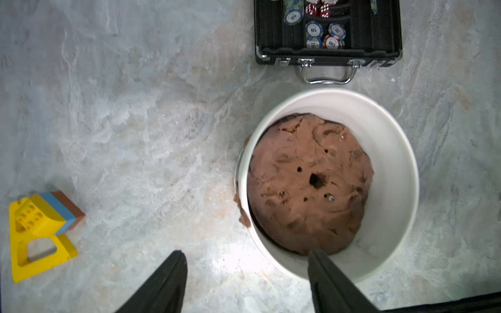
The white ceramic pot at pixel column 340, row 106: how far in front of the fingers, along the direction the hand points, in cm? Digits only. 17.2
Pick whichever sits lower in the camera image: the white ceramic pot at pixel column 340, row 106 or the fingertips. the fingertips
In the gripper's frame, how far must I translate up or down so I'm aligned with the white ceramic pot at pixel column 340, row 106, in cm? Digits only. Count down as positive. -4.2
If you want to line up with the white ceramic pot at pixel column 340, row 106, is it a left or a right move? right
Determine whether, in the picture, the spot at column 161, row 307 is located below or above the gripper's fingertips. below
